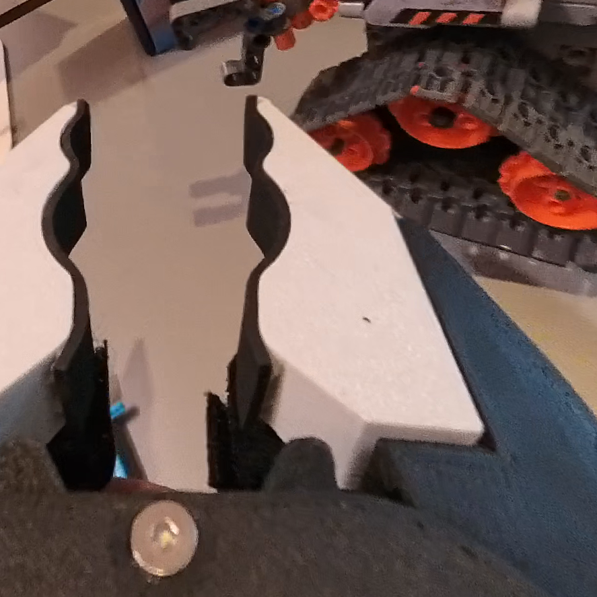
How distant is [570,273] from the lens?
22.9 centimetres

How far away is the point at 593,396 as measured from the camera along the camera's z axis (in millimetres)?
212

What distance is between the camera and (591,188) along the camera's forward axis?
0.185 meters

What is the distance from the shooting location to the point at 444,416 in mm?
74

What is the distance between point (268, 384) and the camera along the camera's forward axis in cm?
7.6

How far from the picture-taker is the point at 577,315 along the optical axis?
0.730ft

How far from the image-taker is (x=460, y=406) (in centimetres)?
7.5

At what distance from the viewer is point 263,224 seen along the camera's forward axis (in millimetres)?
107

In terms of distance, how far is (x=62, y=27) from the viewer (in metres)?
0.338
